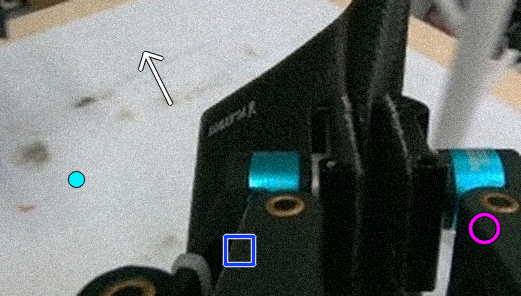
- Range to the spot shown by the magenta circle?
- 6.4 cm
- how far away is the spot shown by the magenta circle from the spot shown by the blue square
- 3.7 cm
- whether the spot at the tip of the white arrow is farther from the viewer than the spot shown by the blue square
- yes
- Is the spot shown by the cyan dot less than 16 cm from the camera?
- no
